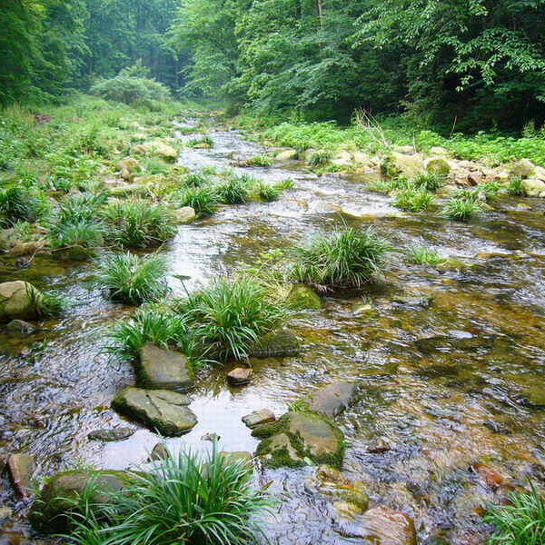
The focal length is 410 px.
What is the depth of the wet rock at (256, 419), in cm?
305.9
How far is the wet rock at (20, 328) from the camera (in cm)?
400.4
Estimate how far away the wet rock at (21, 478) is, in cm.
243.0
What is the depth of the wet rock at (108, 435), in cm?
281.8
